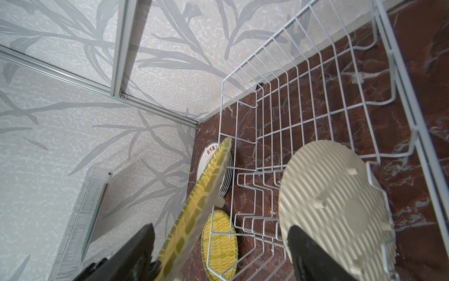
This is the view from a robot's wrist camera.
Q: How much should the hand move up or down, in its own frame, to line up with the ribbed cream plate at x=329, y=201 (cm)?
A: 4.8 cm down
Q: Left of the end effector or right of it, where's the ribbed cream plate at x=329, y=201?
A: right
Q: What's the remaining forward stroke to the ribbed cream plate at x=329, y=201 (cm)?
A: ~6.9 cm
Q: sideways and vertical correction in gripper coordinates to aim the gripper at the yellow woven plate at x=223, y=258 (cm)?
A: 1.0 cm to the right, then 38.4 cm down
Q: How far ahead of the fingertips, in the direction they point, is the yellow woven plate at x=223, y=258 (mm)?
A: ~199 mm
